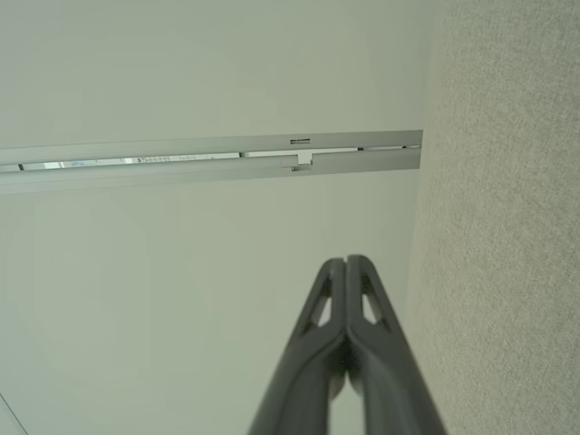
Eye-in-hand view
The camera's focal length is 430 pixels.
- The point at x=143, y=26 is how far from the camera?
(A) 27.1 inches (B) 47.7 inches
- (A) 27.1 inches
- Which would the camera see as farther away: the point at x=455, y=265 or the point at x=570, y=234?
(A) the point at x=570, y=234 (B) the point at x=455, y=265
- (B) the point at x=455, y=265
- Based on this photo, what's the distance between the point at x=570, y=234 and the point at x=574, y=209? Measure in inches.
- 0.5 inches.
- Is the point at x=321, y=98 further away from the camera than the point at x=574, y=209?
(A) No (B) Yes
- (B) Yes
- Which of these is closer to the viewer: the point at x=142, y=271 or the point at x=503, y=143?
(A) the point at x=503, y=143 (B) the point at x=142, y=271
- (A) the point at x=503, y=143
